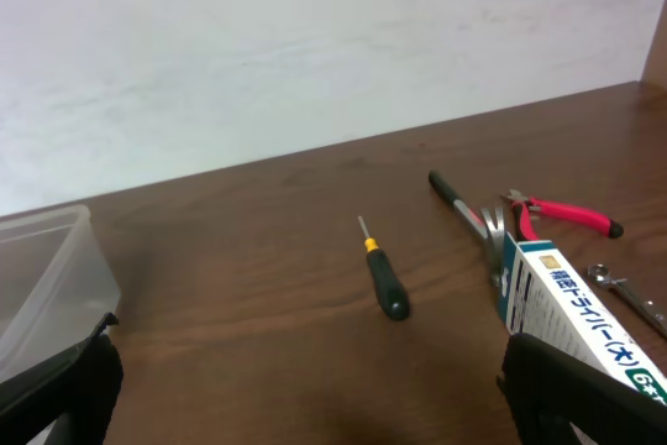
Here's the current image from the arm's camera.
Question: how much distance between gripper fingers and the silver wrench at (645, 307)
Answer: From the end effector fingertips to the silver wrench at (645, 307) it is 11.6 in.

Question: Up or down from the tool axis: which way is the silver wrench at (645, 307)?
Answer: To aim directly at the silver wrench at (645, 307), the end effector must shift, in its own frame, down.

